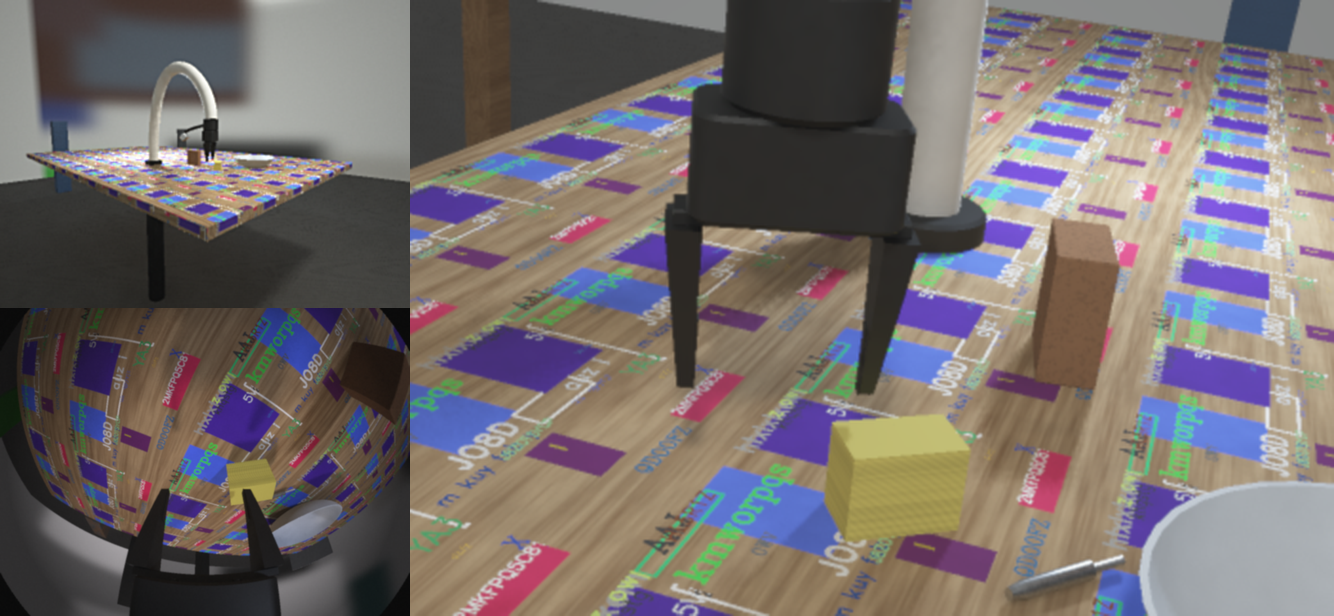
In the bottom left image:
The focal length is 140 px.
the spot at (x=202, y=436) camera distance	15.1 cm
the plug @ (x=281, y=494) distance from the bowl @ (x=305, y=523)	18.6 cm
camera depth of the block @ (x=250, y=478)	14.8 cm
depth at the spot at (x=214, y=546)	37.4 cm
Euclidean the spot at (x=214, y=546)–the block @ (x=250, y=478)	32.2 cm
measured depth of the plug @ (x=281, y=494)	20.2 cm
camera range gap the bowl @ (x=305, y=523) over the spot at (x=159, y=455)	11.3 cm
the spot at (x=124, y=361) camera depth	9.8 cm
